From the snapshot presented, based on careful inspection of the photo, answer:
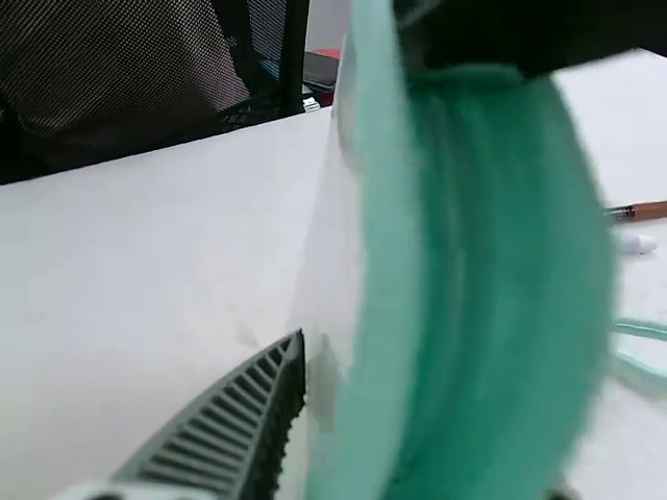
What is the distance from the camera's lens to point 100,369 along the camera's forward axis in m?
0.281

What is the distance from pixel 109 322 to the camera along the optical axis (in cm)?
30.7

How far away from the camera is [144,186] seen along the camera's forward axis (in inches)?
16.44

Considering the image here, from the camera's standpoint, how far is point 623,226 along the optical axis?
0.357 m

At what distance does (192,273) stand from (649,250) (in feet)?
1.070

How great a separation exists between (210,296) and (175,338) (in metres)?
0.036

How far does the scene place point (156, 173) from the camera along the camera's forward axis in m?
0.430

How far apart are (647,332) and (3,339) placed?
401mm

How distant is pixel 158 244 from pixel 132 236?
2.6 centimetres

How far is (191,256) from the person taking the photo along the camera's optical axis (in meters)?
0.345

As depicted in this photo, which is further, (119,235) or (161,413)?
(119,235)

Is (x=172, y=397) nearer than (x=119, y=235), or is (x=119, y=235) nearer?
(x=172, y=397)

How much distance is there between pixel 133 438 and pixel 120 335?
7.8cm

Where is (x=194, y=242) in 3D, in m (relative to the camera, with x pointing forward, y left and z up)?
(0.356, 0.107, 0.008)

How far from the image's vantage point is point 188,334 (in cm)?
29.3

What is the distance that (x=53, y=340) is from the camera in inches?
11.82

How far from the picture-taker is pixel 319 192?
14.89 inches

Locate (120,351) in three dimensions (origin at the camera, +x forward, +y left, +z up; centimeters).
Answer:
(29.0, 13.2, -6.1)

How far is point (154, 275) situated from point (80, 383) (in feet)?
0.288

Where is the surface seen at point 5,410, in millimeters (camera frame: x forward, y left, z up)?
(265, 186, -89)

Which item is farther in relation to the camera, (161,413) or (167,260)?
(167,260)
